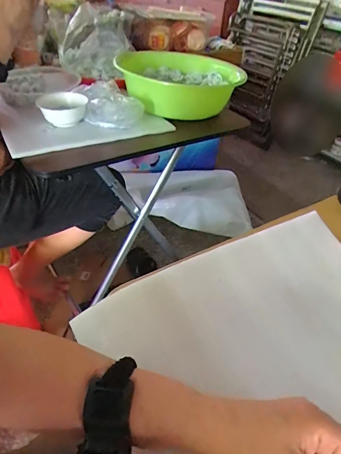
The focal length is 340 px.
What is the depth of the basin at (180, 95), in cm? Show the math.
Endpoints: (115, 67), (246, 74)
True size ~ 36.4 cm
Size in pixels = sqrt((246 - 115)**2 + (74 - 67)**2) = 131 px
Distance = focal length * true size / size in pixels = 340 * 36.4 / 131 = 94.5 cm
